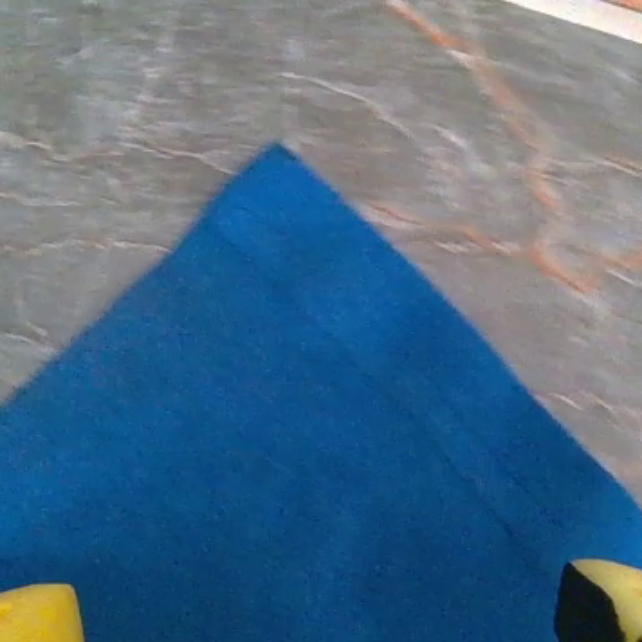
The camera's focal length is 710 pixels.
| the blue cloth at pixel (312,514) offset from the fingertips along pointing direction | 2.2 cm |
